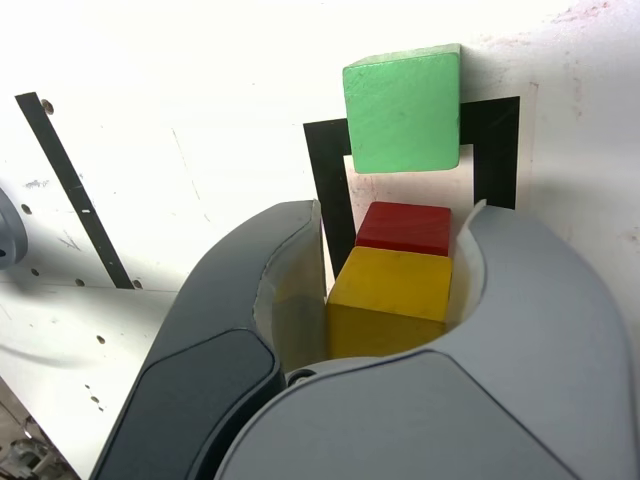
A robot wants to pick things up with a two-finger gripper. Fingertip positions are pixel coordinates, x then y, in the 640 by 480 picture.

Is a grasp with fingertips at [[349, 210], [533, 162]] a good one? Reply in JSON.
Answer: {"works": false, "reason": "slips"}

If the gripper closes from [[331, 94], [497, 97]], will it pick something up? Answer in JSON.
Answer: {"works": true}

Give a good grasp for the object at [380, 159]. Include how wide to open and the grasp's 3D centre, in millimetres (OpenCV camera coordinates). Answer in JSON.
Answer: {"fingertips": [[340, 111], [491, 93]], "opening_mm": 63, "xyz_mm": [40, -58, 165]}

